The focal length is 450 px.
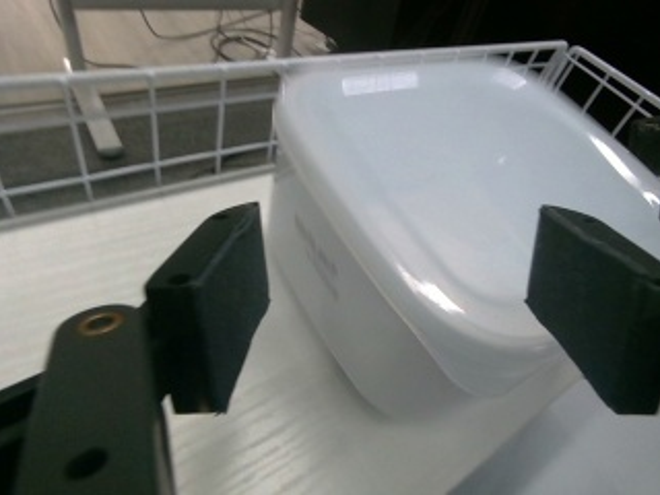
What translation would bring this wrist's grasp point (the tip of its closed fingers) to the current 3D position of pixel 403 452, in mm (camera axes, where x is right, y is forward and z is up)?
(3, 26, -57)

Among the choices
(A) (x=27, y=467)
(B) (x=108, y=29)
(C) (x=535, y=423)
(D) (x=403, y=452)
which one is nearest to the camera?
(A) (x=27, y=467)

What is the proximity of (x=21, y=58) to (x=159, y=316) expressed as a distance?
192.4 cm

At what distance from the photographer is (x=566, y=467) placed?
0.351 metres

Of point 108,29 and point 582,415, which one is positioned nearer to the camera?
point 582,415

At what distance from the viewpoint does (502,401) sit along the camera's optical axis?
0.507ft

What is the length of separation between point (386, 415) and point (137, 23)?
6.856 feet

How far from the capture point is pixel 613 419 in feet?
1.270

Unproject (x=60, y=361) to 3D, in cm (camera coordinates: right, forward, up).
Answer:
(-3.9, 6.7, -1.7)

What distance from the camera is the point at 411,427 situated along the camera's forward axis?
0.143m

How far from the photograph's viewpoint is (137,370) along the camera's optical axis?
6.5 centimetres

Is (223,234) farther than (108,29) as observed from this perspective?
No

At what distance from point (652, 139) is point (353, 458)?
169 mm

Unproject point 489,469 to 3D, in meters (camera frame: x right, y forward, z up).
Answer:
(0.126, 0.339, -0.174)

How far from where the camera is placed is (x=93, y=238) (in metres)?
0.180

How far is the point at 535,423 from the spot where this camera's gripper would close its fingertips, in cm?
33.7

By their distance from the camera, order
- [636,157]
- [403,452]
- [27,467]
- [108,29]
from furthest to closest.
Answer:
[108,29], [636,157], [403,452], [27,467]

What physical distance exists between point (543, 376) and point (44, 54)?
1953 mm

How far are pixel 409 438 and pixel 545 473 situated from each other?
0.280m

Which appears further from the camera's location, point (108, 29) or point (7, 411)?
point (108, 29)

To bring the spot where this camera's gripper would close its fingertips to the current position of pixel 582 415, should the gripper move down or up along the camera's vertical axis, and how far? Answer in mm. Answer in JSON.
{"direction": "down", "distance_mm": 146}

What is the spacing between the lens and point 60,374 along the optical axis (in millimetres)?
65

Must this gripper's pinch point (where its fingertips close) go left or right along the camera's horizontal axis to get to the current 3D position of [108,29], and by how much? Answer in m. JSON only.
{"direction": "left", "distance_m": 0.858}

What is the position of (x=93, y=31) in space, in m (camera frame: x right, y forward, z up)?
(-0.877, 1.736, 0.807)

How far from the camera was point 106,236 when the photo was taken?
181mm

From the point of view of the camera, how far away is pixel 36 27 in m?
1.723
